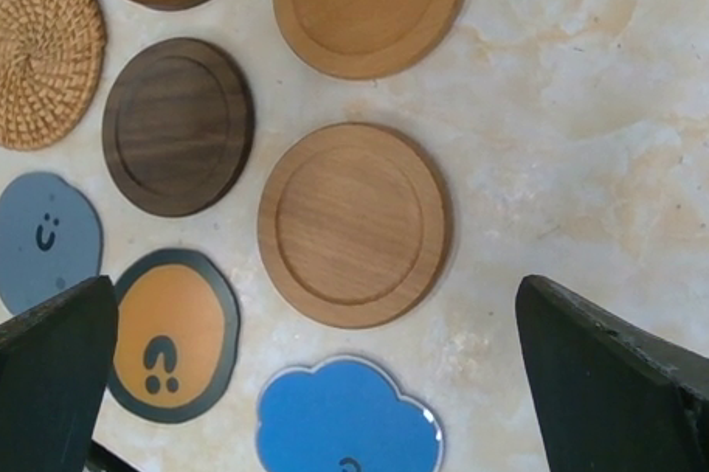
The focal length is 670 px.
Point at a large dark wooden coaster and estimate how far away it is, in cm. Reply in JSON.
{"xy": [180, 121], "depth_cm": 33.3}
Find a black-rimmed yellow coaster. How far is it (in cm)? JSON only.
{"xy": [176, 350], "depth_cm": 33.5}
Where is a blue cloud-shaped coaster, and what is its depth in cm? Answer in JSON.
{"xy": [349, 438], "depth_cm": 29.6}
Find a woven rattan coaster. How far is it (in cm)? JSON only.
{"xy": [34, 36], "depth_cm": 37.6}
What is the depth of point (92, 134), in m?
0.363
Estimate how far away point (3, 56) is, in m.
0.385
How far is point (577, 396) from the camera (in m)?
0.114
